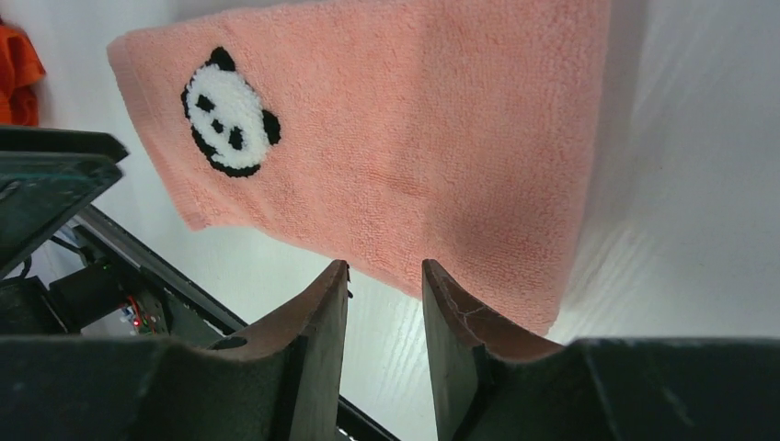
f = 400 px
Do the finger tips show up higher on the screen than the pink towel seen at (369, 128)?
no
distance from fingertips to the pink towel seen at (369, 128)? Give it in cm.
5.9
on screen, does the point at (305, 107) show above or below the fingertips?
above
